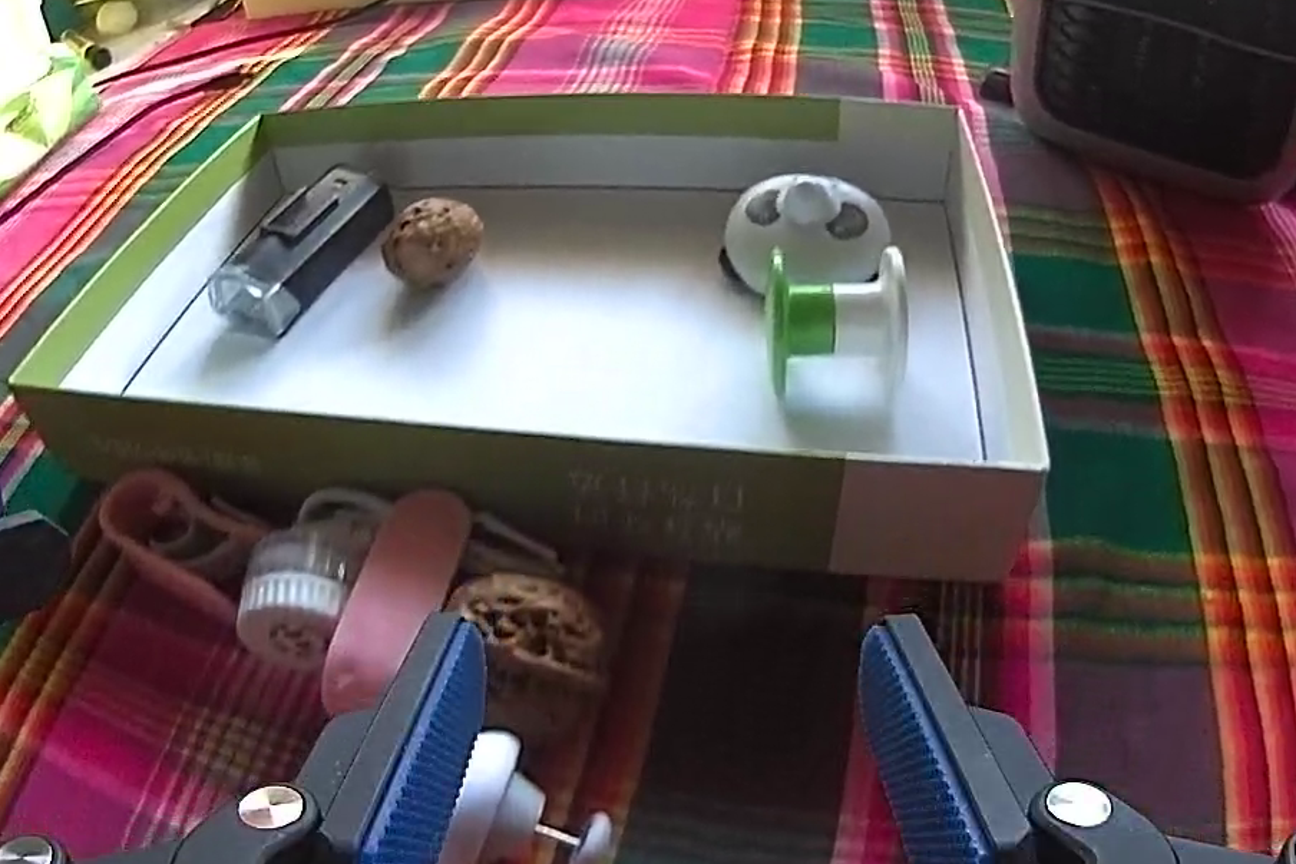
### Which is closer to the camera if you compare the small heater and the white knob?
white knob

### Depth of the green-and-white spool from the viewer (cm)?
19.5

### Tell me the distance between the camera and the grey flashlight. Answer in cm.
24.0

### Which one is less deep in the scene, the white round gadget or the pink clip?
pink clip

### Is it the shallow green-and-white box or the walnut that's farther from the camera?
walnut

